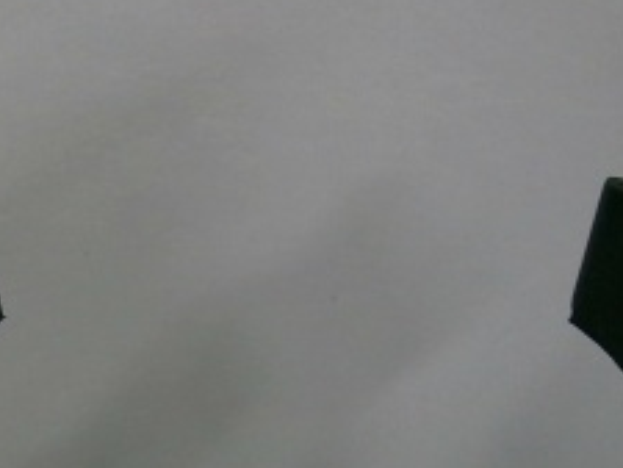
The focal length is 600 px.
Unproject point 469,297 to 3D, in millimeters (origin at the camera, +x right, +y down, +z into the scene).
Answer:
(42, 17, 166)

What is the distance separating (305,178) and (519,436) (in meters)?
0.088

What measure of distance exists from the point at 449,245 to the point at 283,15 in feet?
0.302

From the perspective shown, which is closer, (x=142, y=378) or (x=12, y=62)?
(x=142, y=378)

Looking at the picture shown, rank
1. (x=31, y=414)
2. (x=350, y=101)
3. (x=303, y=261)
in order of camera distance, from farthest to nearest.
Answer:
1. (x=350, y=101)
2. (x=303, y=261)
3. (x=31, y=414)

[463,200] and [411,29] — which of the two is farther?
[411,29]

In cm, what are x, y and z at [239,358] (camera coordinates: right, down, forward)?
(-1.9, 3.2, 15.1)

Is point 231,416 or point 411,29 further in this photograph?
point 411,29

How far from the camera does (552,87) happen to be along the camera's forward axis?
0.200 meters

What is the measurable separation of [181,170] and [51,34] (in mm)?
65

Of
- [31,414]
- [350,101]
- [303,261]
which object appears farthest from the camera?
[350,101]

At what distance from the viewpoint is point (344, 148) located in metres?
0.181

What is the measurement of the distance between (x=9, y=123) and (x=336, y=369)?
0.385ft

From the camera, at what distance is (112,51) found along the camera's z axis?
184 mm

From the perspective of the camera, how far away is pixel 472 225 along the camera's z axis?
6.91 inches

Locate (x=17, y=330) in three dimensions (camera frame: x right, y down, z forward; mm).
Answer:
(-75, 25, 146)

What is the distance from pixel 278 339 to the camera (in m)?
0.154

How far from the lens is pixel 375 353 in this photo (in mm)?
157

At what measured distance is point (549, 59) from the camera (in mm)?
204

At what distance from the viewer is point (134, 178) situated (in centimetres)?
16.8

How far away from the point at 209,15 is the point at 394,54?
6.1cm

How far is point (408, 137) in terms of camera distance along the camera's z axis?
0.607ft

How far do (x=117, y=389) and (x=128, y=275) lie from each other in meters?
0.030
